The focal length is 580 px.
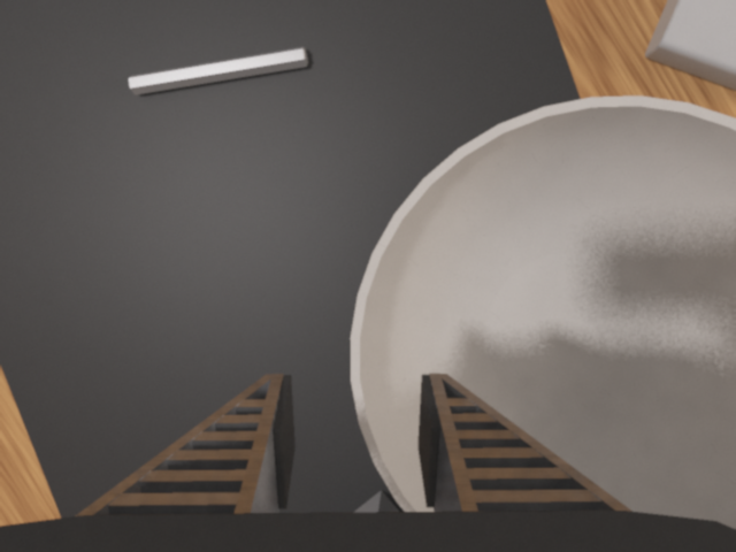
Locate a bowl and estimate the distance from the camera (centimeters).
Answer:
[569, 300], 22.5 centimeters

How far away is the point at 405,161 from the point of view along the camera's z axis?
23.0cm

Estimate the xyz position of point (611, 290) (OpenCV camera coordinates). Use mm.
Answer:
(94, 6, 223)

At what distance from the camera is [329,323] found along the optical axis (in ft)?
0.780

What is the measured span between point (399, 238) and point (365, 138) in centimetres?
6.1

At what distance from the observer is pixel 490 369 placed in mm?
229

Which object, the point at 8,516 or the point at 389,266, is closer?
the point at 389,266

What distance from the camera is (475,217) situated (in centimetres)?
21.2

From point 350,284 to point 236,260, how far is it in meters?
0.048

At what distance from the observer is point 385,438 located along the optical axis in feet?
0.639

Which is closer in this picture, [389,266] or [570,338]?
[389,266]

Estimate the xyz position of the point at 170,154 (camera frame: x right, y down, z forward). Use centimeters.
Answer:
(-8.1, -5.0, 23.8)

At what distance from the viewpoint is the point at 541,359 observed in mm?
227

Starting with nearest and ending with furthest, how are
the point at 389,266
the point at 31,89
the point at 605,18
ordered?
the point at 389,266, the point at 605,18, the point at 31,89

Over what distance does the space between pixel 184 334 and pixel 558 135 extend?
6.52 inches

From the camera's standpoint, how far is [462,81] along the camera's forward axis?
226 millimetres

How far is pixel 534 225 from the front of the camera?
222mm

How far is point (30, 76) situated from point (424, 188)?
0.179 metres
